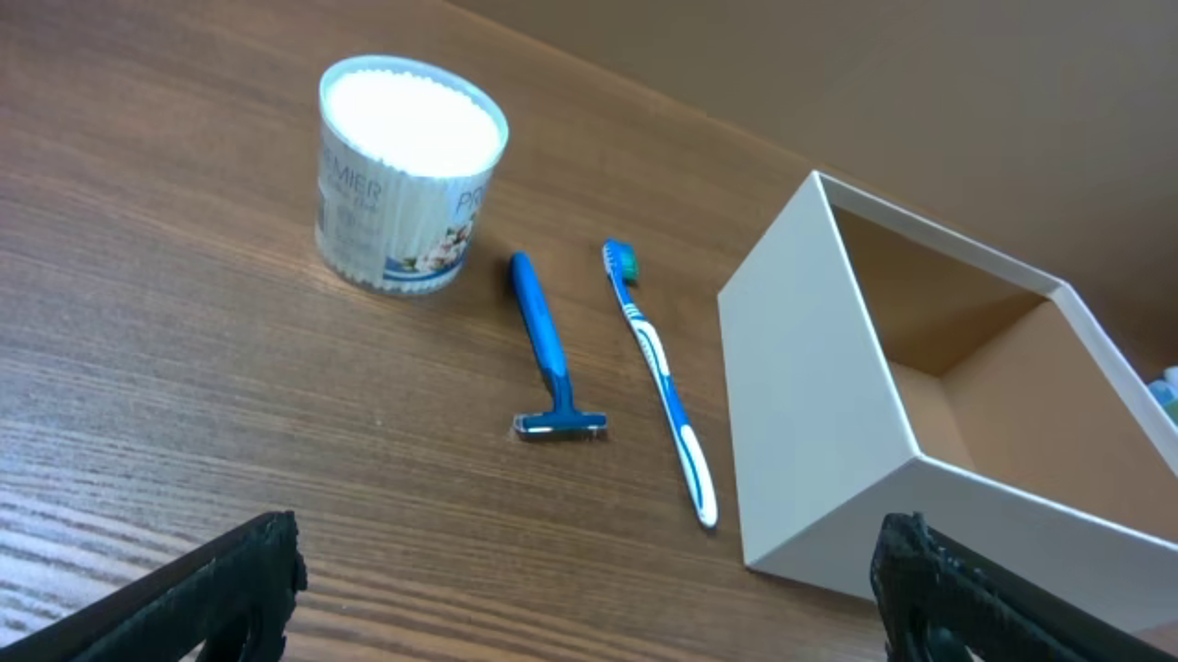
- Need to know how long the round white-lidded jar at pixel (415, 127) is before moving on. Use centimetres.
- ~10.7 centimetres
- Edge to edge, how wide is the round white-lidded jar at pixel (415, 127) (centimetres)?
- ~7.1 centimetres
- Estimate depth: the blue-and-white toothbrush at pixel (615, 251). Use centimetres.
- ~36.6 centimetres
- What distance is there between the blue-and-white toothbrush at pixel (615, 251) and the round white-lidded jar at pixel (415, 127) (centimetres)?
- ~14.9 centimetres
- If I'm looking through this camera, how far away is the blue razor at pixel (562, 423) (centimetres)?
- ~26.8 centimetres
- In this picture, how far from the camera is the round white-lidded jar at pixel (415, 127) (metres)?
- ~0.253 metres
